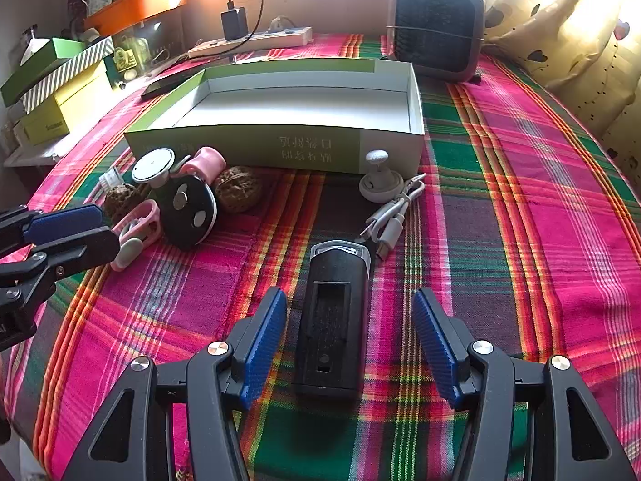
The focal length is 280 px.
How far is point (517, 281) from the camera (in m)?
0.130
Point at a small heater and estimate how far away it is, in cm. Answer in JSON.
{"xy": [436, 15], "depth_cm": 24.5}
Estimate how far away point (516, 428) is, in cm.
8.0
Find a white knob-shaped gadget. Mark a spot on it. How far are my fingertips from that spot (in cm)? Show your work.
Where the fingertips would meet: pixel (349, 300), depth ~ 12.9 cm
White knob-shaped gadget: pixel (380, 185), depth ~ 15.7 cm
Forward = object depth - fingertip depth = 15.7 - 12.9 = 2.8 cm
Right of the fingertips ~ 1.8 cm
Down from the fingertips ~ -5.8 cm
Total distance = sqrt(forward**2 + right**2 + down**2) = sqrt(2.8**2 + 1.8**2 + (-5.8)**2) = 6.7 cm
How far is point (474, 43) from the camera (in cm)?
25.3
